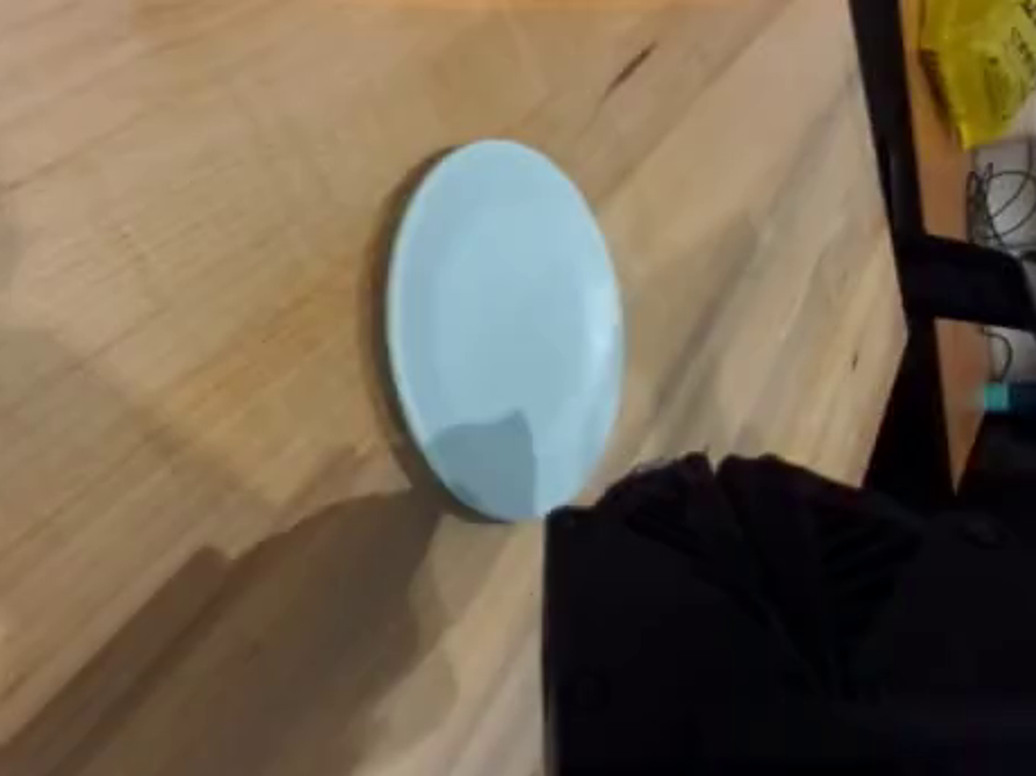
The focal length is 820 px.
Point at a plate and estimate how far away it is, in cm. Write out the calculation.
Location: (504, 312)
Edge pixels: (478, 142), (531, 517)
Size in the image = √((531 - 478)² + (517 - 142)²) = 379 px
True size ≈ 11.2 cm
Depth = focal length × true size / size in the image = 820 × 11.2 / 379 = 24.2 cm
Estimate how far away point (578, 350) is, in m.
0.278
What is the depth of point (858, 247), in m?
0.585
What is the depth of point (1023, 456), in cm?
201.6
